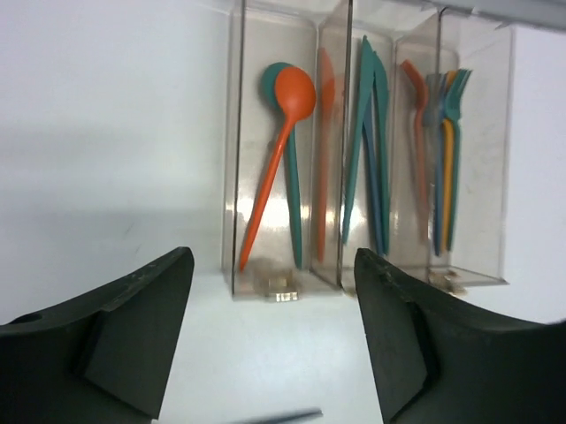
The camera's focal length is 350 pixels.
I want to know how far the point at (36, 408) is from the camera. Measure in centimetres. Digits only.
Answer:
6.2
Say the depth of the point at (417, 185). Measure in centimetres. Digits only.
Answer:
33.9
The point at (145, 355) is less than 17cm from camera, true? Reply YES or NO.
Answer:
YES.
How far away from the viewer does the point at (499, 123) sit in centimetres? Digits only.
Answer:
30.2
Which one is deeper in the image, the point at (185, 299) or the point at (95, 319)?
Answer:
point at (185, 299)
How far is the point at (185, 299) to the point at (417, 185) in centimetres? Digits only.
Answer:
26.9
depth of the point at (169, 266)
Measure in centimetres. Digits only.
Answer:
12.0
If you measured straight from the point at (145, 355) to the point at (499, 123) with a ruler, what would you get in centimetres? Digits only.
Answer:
33.0
